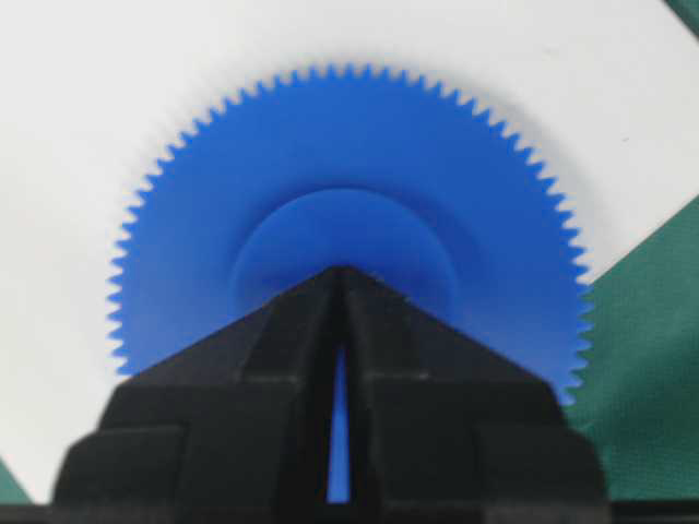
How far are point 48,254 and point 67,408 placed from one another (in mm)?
41

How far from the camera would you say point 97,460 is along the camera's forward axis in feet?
0.228

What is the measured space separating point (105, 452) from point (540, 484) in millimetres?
43

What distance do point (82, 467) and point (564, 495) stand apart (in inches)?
1.81

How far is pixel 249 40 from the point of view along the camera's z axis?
174mm

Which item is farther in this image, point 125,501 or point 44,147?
point 44,147

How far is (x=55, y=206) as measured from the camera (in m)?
0.184

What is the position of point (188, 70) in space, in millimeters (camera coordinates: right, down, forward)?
(-39, -50, 176)

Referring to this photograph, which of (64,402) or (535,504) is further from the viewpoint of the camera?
(64,402)

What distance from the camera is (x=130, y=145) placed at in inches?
7.08

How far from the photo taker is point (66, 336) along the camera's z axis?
0.614ft

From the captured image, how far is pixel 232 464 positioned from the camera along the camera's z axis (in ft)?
0.229

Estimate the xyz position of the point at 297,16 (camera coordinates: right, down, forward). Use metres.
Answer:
(-0.011, -0.062, 0.172)

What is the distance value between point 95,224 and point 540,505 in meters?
0.148

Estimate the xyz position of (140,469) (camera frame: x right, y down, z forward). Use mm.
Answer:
(-20, 19, 69)

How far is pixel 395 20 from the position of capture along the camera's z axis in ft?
0.556

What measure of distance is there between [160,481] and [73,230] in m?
0.132

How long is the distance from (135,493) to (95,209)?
0.428 feet

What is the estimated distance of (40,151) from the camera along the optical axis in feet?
0.599

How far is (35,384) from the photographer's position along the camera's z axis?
190 mm
